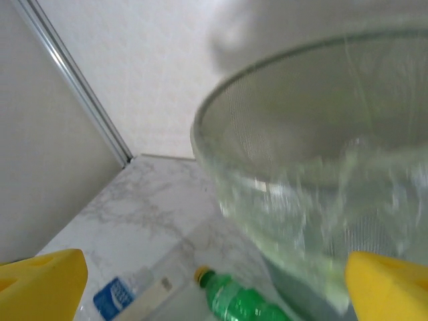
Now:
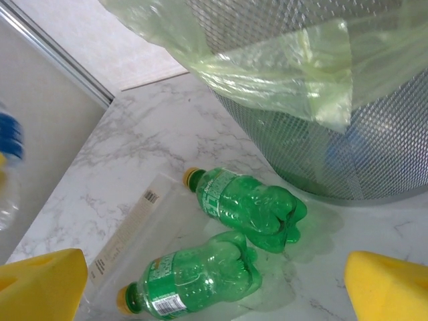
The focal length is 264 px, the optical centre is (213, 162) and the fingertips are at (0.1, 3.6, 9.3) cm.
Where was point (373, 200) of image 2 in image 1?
out of view
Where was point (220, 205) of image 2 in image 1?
[228, 312]
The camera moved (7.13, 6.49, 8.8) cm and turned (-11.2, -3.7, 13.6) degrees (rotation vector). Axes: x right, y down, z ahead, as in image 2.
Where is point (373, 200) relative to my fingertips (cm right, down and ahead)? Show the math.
Same point in image 1: out of view, so can't triangulate
Depth by eye: about 23.5 cm
Right of the camera: about 14.4 cm
Down from the camera: about 3.4 cm
Offset = (right, down, depth) - fingertips = (14.4, 3.4, 23.5) - (0.1, 3.6, 9.3) = (14.3, -0.2, 14.2) cm
Would closing now pinch that exact spot? no
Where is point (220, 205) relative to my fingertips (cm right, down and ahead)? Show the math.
Same point in image 1: (228, 312)
Lens distortion: small
Corrected for the turn = (228, 312) rotated by (11.2, 3.7, -13.6) degrees = (270, 242)
Shift in x = 270 - 220 = 50 px
Pixels from centre = 270 - 213 = 57 px
Depth = (focal length * move right - pixels from centre * move ahead) / shift = (264 * 7.13 - 57 * 8.8) / 50 = (1882.32 - 501.6) / 50 = 1380.72 / 50 = 27.6 cm
Right of the camera = (x - centre x) * depth / focal length = (220 - 213) * 27.6 / 264 = 0.7 cm
Down from the camera = (y - centre y) * depth / focal length = (205 - 162) * 27.6 / 264 = 4.5 cm
Offset = (right, down, depth) - fingertips = (0.7, 4.5, 27.6) - (0.1, 3.6, 9.3) = (0.6, 0.9, 18.3) cm
Would closing now pinch that exact spot? no
